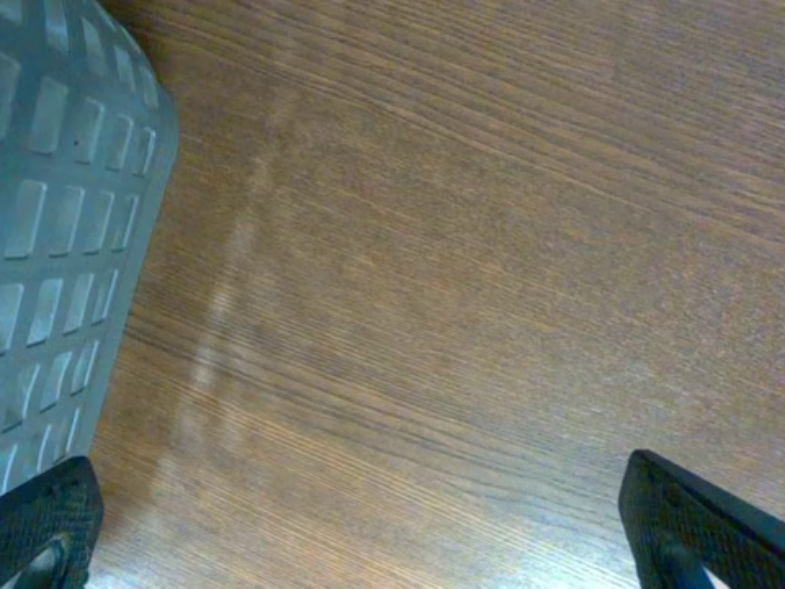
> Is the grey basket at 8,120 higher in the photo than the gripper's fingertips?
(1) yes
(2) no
1
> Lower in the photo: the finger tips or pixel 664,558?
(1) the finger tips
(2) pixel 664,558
2
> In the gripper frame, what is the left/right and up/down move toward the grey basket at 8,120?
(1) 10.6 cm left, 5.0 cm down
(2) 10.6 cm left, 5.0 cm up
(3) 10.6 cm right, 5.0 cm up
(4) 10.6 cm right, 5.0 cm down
2
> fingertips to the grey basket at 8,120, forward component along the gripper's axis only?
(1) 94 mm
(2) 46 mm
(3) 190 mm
1
